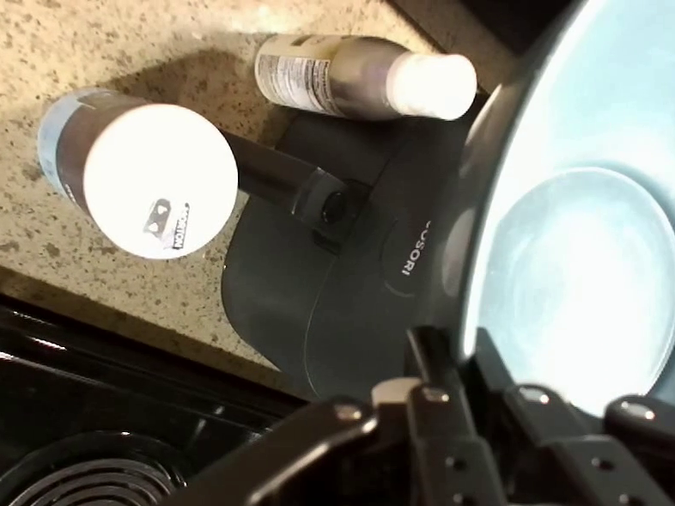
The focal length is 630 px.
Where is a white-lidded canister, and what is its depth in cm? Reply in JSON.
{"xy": [138, 160], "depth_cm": 33.5}
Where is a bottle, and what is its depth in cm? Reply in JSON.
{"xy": [340, 76], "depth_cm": 39.5}
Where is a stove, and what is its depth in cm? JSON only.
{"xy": [9, 428], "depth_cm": 43.0}
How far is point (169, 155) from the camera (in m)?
0.343
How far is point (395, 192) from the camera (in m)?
0.390
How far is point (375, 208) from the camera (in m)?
0.396
